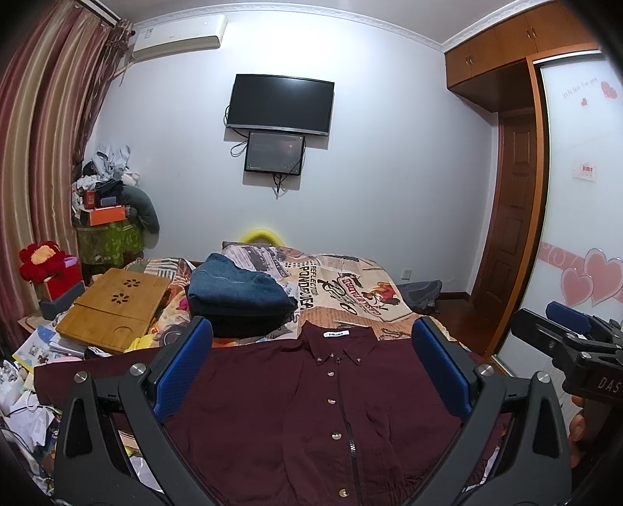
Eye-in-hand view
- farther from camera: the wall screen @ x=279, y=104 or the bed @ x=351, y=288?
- The wall screen
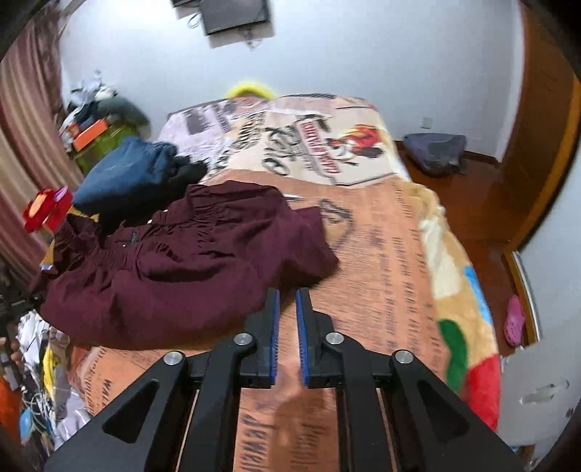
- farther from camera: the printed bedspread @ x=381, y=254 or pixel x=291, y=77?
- Pixel x=291, y=77
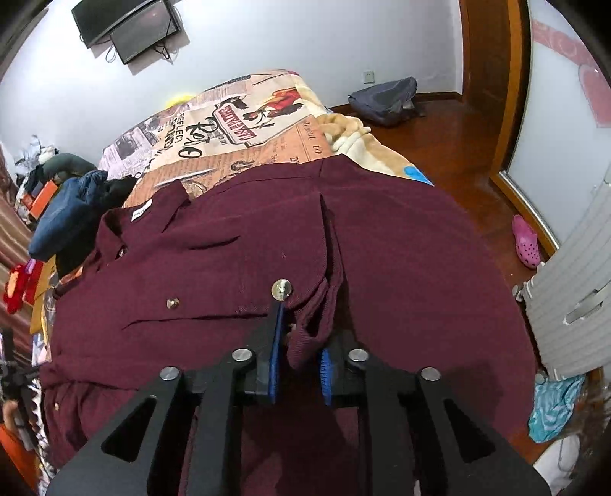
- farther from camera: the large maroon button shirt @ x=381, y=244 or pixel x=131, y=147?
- Pixel x=131, y=147
